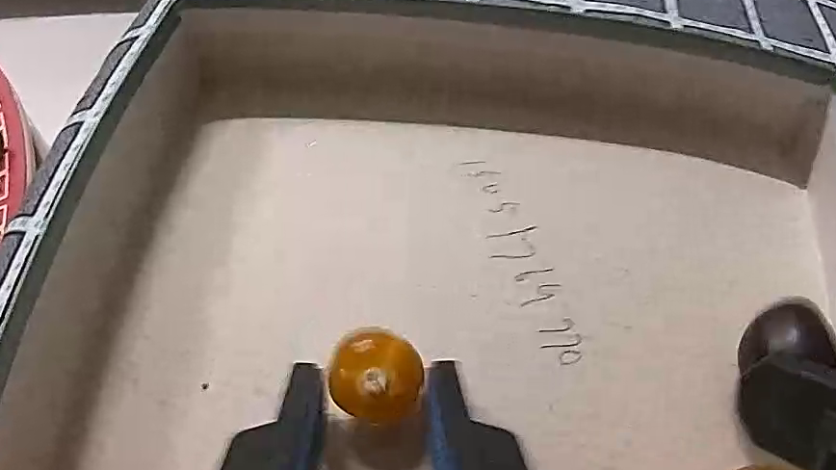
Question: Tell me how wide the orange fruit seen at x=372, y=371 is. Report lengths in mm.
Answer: roughly 19 mm

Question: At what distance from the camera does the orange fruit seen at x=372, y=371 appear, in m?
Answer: 0.112 m or so.

